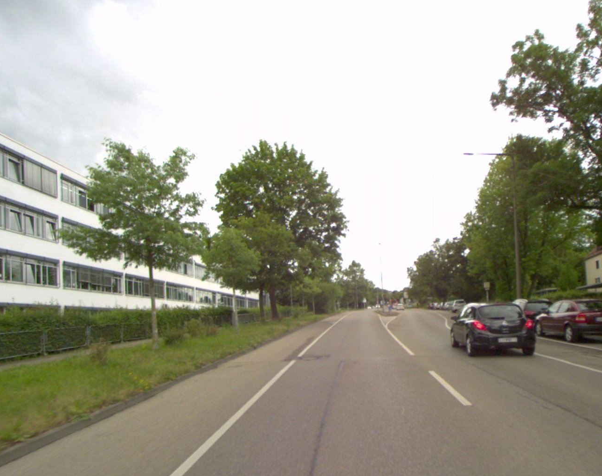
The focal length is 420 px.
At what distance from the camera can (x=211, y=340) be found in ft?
52.3

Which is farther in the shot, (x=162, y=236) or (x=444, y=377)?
(x=162, y=236)

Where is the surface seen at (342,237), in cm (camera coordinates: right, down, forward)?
(385, 3, 3735)

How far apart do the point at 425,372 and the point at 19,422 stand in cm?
736

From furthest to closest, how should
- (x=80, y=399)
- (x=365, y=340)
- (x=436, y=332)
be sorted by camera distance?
(x=436, y=332) → (x=365, y=340) → (x=80, y=399)

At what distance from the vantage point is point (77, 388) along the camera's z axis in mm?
7583

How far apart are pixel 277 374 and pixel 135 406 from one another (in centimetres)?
372

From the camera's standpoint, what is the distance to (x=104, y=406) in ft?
22.0

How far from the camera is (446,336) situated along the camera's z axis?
58.3 feet

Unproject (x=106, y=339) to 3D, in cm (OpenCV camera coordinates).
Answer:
(-837, 454, 1924)

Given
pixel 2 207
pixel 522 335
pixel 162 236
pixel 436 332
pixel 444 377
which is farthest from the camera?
pixel 2 207

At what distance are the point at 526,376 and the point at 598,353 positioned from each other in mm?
4665

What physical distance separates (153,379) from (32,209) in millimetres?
31662

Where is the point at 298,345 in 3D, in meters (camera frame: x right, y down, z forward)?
(-0.05, 4.47, 17.40)

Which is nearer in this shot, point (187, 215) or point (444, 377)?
point (444, 377)

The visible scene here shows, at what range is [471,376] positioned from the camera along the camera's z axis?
8.20 meters

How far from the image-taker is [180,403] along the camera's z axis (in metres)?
7.52

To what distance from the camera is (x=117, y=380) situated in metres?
8.56

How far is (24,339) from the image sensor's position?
1486 cm

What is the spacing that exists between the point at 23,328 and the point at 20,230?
2263 cm

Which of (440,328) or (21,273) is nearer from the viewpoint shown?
(440,328)

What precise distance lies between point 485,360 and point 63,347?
15111mm

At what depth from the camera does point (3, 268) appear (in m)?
32.1
